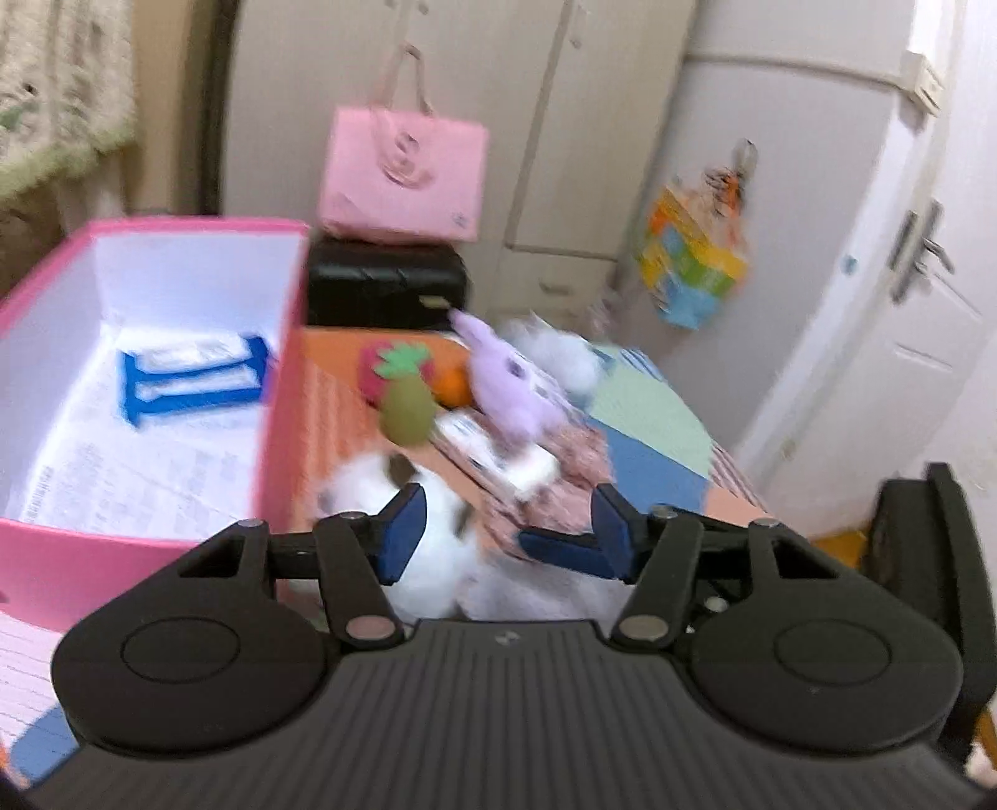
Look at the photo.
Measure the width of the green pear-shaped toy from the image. About 1.5 inches.
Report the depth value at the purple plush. About 11.2 inches.
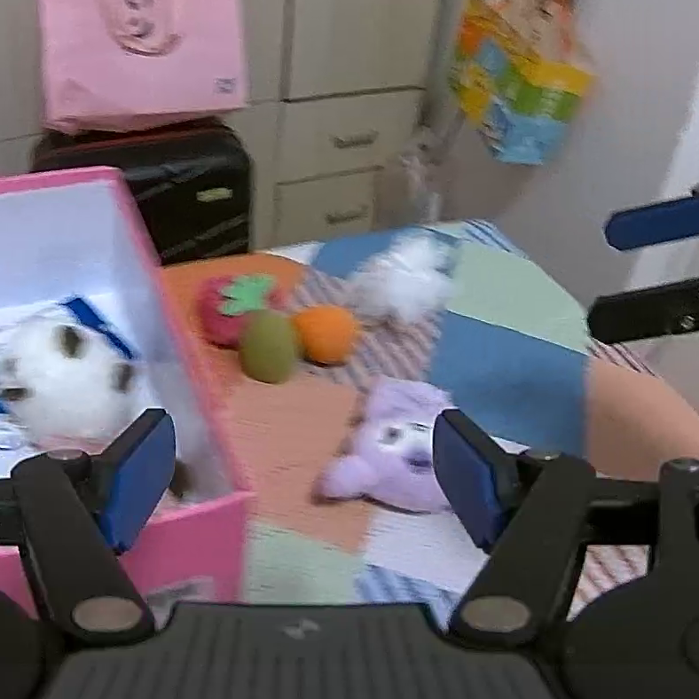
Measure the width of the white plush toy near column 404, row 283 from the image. About 2.3 inches.
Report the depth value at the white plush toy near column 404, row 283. About 19.0 inches.
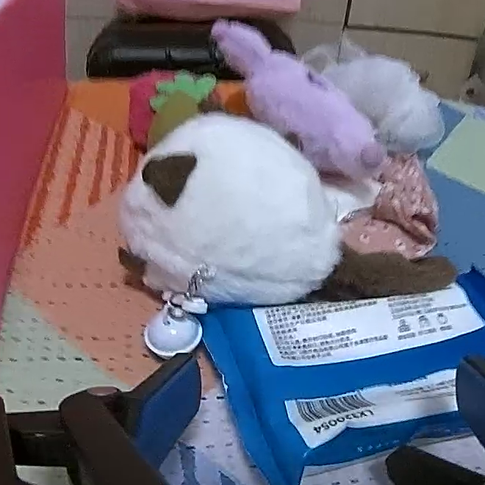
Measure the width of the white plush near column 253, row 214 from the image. About 3.2 inches.
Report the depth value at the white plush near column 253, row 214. About 7.5 inches.
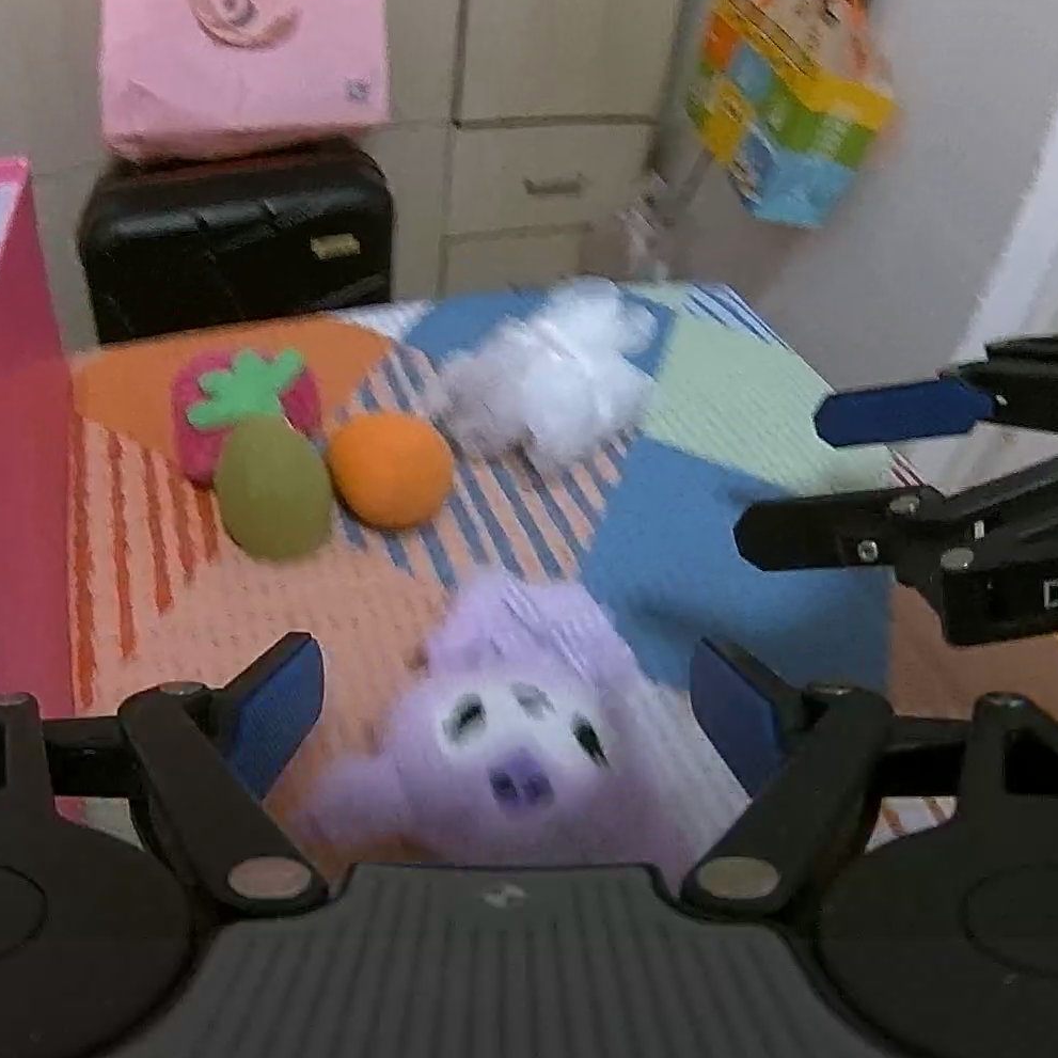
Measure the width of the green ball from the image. About 1.5 inches.
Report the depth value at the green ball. About 10.1 inches.
